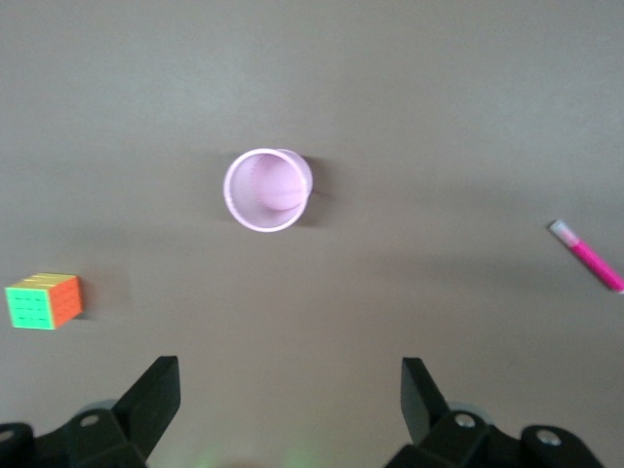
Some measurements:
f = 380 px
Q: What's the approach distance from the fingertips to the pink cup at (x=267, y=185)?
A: Approx. 34.5 centimetres
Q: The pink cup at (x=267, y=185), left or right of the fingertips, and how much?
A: 5.2 centimetres left
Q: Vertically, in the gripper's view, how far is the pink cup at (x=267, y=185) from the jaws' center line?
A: 10.1 centimetres up
